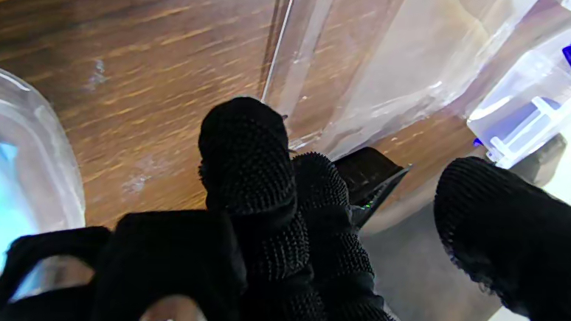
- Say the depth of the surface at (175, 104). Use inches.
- The camera is 5.6 in from the surface at (175, 104).
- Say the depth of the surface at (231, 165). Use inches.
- The camera is 2.9 in from the surface at (231, 165).
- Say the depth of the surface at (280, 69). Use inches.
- The camera is 6.6 in from the surface at (280, 69).
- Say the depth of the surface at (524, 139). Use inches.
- The camera is 18.6 in from the surface at (524, 139).
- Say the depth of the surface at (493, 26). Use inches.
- The camera is 11.5 in from the surface at (493, 26).
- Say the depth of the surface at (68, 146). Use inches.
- The camera is 4.8 in from the surface at (68, 146).
